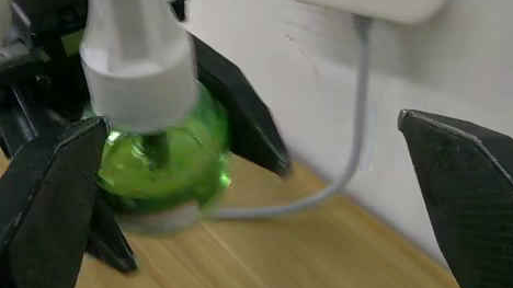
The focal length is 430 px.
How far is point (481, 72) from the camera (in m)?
0.225
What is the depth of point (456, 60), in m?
0.234
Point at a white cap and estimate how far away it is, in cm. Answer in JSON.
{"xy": [137, 56], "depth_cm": 10.1}
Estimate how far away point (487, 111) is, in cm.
23.3
